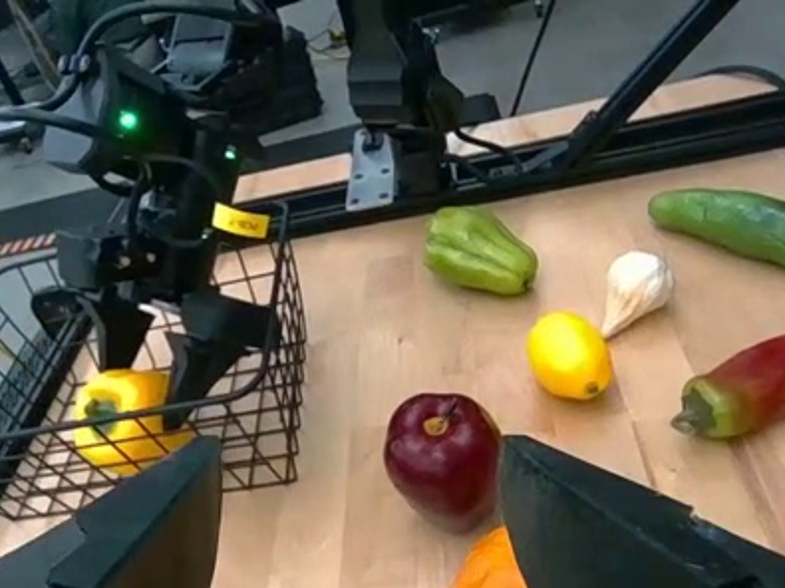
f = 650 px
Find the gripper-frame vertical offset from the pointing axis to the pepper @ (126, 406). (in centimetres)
Down: 12.6 centimetres.
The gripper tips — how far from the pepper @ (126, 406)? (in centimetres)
Approximately 36.6 centimetres.
